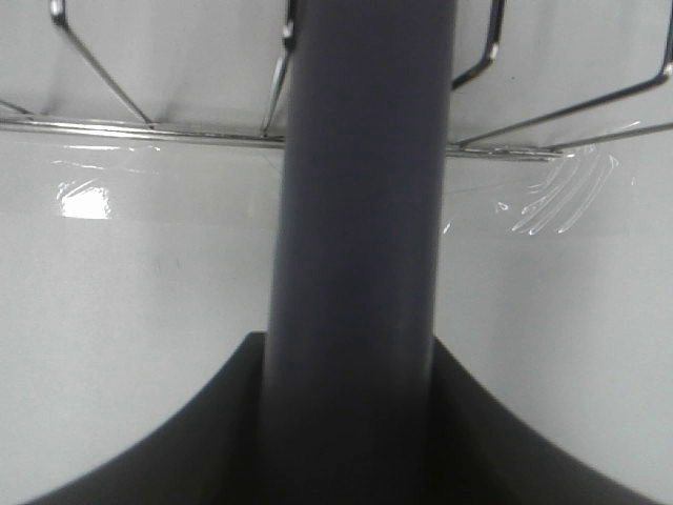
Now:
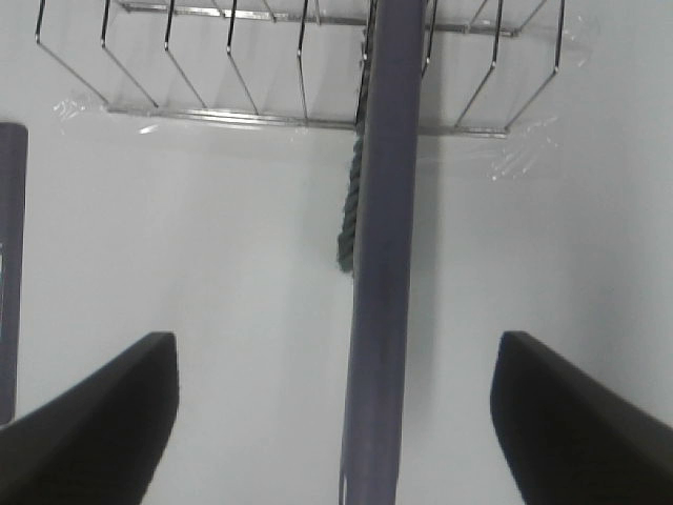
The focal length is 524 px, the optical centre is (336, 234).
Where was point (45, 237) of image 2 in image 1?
out of view
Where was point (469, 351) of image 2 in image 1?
out of view
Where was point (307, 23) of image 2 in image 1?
out of view
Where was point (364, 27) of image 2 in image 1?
out of view
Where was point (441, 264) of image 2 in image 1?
hidden
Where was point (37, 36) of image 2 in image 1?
out of view
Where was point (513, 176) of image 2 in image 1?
[558, 240]
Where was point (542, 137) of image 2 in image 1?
[611, 167]
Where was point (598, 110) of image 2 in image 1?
out of view
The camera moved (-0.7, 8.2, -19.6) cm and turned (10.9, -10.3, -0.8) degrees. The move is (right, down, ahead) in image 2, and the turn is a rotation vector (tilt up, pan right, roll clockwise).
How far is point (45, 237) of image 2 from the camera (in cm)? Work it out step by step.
Same point in image 1: out of view, so can't triangulate
Depth ~ 38.3 cm
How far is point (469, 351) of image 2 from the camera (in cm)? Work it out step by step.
Same point in image 1: out of view, so can't triangulate
Depth ~ 37.1 cm
